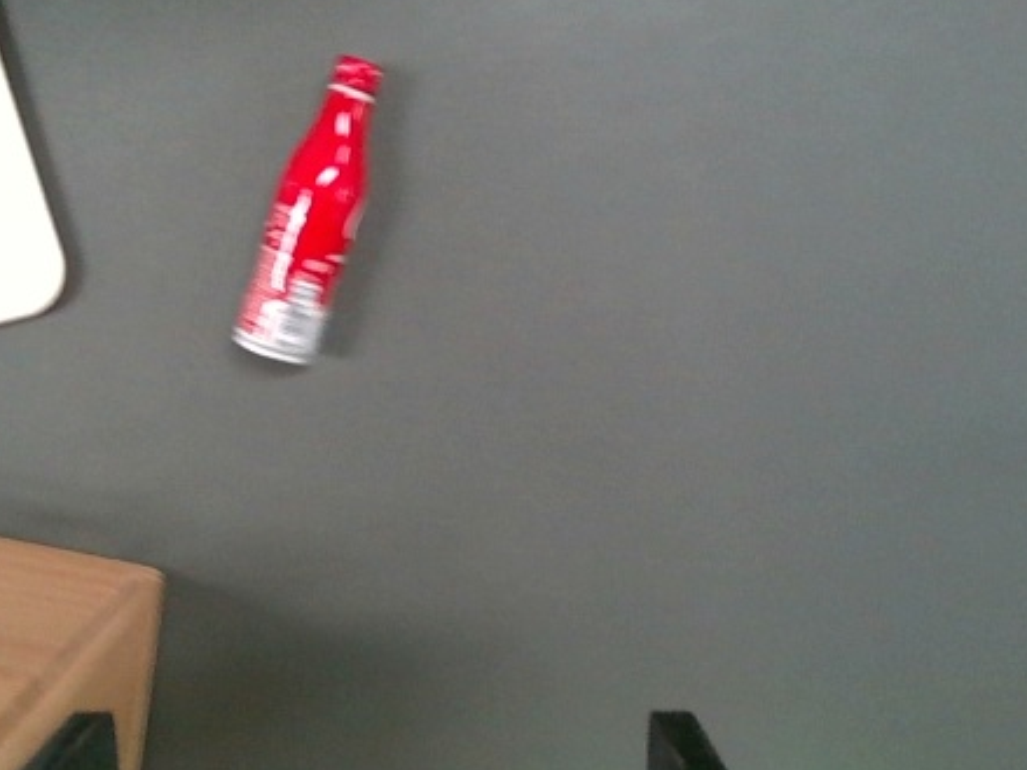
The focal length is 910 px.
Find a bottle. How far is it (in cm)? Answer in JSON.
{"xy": [321, 190], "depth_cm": 54.4}
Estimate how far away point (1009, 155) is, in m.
0.575
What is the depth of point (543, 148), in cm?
57.4
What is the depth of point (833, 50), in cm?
56.1
